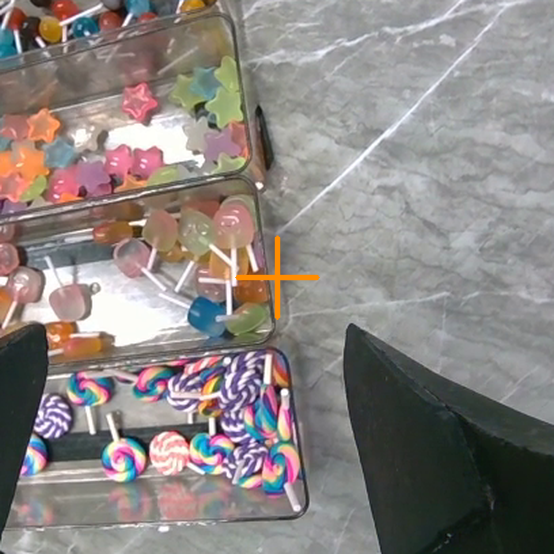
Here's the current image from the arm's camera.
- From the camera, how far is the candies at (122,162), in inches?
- 12.6 inches
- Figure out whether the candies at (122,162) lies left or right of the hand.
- Left
